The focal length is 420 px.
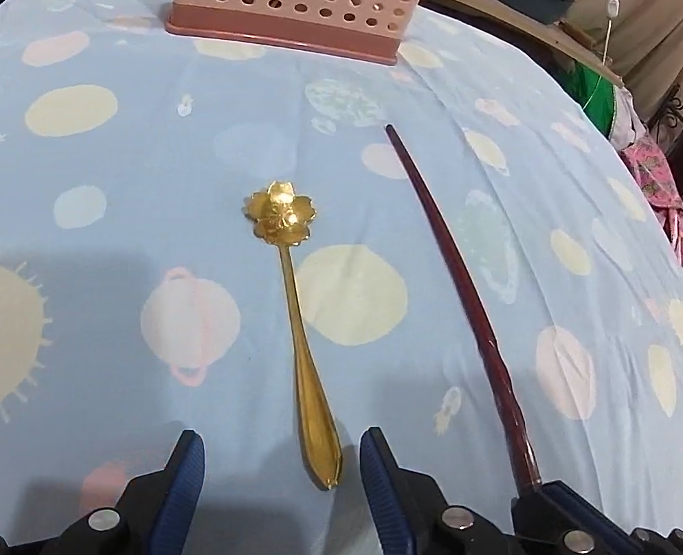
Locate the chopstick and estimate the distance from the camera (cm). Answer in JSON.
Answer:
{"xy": [466, 290], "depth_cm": 18.5}

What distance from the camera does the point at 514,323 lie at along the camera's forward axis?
185mm

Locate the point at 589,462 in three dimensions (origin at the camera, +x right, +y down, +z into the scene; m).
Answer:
(0.118, 0.079, 0.157)

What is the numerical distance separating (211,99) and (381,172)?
0.100 metres

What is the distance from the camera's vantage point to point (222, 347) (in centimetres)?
13.5

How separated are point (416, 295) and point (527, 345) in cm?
6.0

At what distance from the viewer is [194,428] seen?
11.7 cm

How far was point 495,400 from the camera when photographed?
6.20 inches

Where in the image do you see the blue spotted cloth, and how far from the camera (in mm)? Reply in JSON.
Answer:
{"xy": [4, 171], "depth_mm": 146}

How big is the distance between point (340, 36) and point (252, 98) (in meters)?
0.119

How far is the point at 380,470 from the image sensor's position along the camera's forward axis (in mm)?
98

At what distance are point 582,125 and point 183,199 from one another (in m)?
0.447

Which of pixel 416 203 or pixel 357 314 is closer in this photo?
pixel 357 314

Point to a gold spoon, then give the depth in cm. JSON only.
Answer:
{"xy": [299, 321], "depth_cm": 15.0}

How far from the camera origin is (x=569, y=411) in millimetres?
169

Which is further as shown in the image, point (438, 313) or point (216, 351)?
point (438, 313)

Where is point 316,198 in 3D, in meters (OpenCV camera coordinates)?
(-0.011, -0.035, 0.188)

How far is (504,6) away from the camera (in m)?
0.671

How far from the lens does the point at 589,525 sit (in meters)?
0.112

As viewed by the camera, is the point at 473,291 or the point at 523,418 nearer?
the point at 523,418
